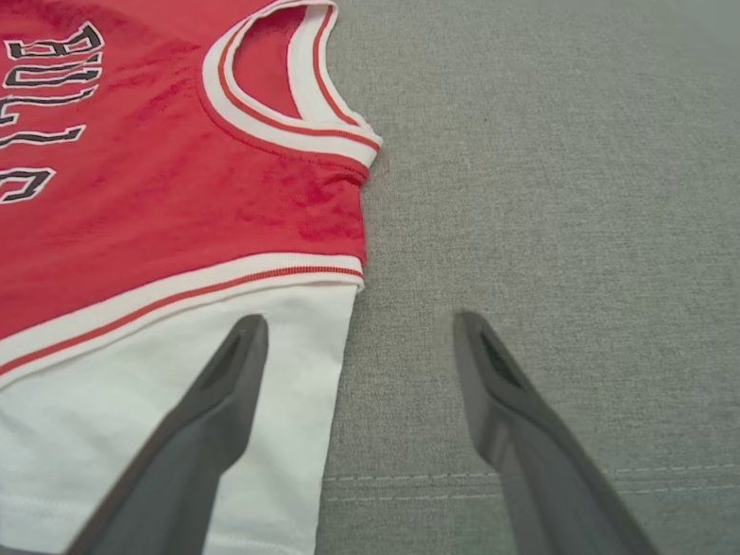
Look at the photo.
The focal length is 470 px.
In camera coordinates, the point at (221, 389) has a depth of 8.1 centimeters.
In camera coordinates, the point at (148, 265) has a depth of 17.9 centimeters.
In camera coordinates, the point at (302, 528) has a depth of 15.9 centimeters.
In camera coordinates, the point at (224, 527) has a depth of 16.1 centimeters.
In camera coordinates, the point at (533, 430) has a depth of 7.5 centimeters.
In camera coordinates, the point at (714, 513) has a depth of 16.7 centimeters.
